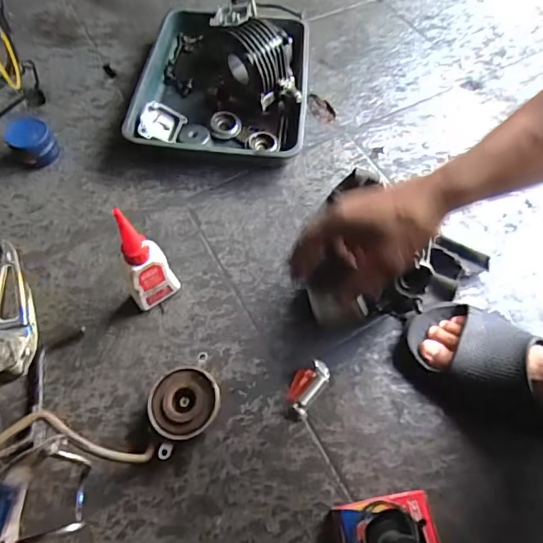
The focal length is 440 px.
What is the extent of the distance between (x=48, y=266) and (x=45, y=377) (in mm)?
152

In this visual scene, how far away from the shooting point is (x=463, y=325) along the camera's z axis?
53.8 cm

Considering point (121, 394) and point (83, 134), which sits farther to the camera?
point (83, 134)

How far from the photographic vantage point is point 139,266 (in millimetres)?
487

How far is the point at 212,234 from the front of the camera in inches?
24.82

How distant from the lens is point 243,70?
662 mm

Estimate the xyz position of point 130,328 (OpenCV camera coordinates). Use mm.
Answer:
(-177, 69, 567)

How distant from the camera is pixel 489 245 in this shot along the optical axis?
0.617 m

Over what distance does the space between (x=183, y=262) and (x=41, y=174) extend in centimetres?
28.4

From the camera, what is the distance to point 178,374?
507mm

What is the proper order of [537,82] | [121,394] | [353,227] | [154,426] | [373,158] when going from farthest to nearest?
[537,82] → [373,158] → [121,394] → [154,426] → [353,227]

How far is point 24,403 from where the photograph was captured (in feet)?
1.721

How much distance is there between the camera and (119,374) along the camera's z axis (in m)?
0.545

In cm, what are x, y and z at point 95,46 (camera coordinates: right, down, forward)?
(-35.4, -45.3, 85.2)

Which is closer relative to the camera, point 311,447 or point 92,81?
point 311,447

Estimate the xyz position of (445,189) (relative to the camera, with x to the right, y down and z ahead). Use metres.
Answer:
(0.142, -0.067, 0.351)

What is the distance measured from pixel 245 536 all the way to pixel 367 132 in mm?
586

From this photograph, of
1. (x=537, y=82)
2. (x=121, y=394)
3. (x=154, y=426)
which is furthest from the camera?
(x=537, y=82)

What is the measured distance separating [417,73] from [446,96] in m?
0.070

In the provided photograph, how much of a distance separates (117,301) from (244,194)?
0.769 ft

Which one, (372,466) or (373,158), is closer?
(372,466)

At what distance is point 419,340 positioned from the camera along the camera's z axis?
21.52 inches

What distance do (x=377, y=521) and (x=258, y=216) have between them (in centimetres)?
39.6
